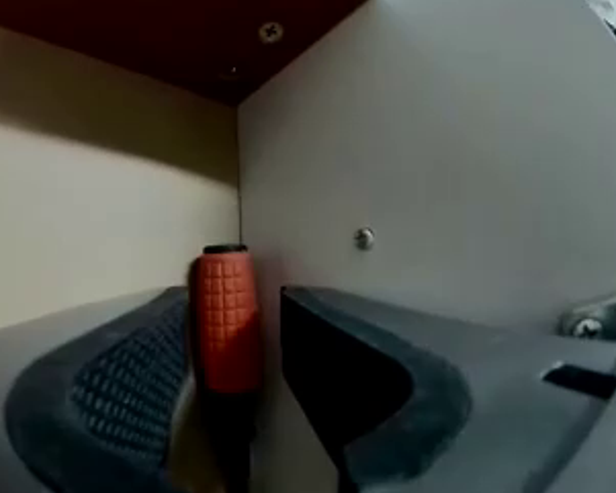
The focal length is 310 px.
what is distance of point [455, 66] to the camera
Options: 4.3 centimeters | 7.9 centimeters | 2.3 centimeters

7.9 centimeters

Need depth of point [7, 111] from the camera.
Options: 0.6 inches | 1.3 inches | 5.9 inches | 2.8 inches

2.8 inches

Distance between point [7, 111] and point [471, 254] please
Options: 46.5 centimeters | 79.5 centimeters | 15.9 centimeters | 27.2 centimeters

15.9 centimeters

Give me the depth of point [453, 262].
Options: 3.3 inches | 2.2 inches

3.3 inches

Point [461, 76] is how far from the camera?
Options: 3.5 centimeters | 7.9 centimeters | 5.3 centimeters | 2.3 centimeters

7.9 centimeters

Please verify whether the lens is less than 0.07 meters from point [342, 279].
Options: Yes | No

No

